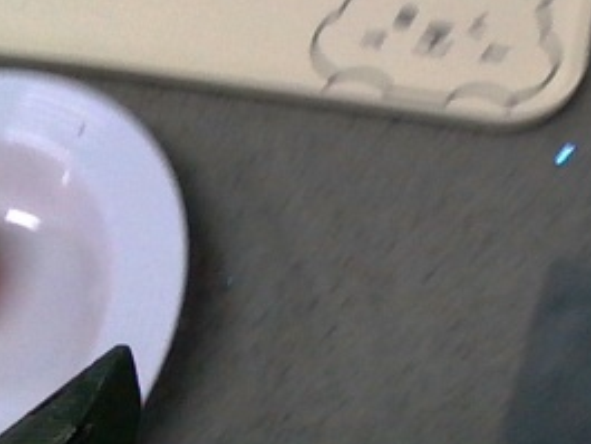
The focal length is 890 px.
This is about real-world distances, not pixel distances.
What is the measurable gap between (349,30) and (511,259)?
0.149 m

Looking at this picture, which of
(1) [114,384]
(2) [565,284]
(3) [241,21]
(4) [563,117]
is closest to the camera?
(1) [114,384]

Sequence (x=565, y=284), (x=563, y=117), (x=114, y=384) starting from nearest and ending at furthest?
(x=114, y=384) < (x=565, y=284) < (x=563, y=117)

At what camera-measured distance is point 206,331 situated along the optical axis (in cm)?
36.4

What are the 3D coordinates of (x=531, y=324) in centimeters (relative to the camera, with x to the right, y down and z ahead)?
(9.0, 3.9, 33.4)

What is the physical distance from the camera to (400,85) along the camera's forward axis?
407mm

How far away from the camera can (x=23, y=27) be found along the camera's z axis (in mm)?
482

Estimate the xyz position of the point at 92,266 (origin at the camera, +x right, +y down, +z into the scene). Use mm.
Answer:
(-83, 18, 384)

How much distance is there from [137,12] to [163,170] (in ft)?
0.454

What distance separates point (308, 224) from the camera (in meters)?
0.380

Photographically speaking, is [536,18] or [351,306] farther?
[536,18]

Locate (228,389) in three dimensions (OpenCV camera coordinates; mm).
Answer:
(-25, 63, 348)

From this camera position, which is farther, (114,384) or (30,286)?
(30,286)

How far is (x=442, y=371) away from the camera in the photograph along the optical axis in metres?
0.332

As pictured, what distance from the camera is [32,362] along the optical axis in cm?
36.8

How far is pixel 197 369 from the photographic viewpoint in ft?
1.168

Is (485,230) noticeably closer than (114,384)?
No

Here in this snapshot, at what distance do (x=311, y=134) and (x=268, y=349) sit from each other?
4.09 inches

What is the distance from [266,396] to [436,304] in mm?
73

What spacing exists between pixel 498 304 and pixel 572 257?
36 mm

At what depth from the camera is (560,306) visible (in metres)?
0.331

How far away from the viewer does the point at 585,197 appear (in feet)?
1.175

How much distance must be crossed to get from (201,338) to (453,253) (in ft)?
0.348
